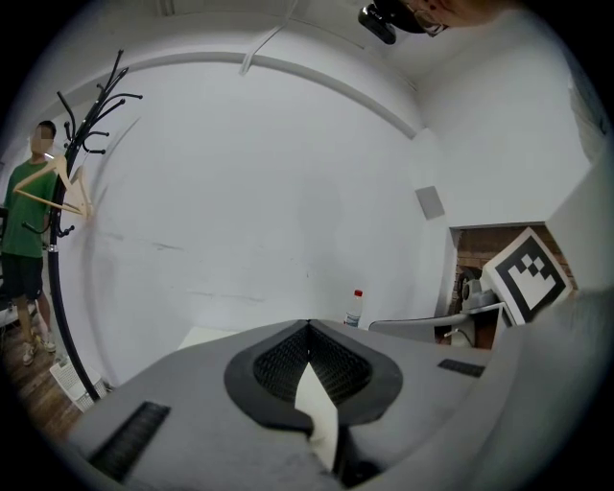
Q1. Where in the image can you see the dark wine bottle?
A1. Not found

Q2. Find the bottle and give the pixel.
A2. x=355, y=310

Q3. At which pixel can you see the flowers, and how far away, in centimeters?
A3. No flowers in this image

